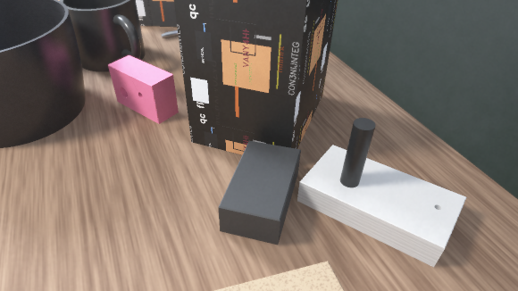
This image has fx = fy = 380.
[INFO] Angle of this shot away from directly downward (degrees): 52
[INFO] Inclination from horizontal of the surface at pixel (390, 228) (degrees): 89
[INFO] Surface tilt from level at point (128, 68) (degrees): 1
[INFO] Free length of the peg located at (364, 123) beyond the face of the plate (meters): 0.047
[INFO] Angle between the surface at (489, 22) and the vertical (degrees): 0
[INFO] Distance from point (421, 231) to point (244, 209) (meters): 0.105
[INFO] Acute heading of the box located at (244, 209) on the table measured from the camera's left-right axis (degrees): 75
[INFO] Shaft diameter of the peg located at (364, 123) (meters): 0.013
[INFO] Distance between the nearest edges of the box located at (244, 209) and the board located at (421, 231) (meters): 0.004
